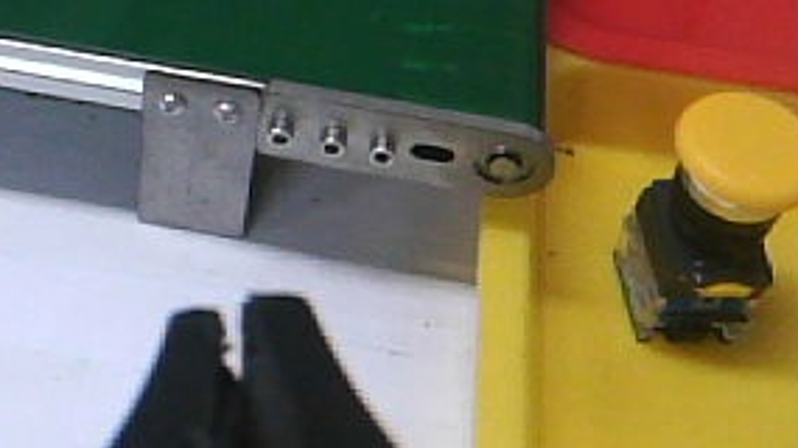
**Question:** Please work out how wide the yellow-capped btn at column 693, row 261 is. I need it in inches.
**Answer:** 1.5 in.

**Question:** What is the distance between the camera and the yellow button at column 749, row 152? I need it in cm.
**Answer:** 35.8 cm.

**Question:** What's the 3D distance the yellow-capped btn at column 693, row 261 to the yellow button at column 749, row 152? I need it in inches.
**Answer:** 1.5 in.

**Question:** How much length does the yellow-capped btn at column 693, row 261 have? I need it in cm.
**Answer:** 7.6 cm.

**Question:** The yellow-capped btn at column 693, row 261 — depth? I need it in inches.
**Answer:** 14.9 in.

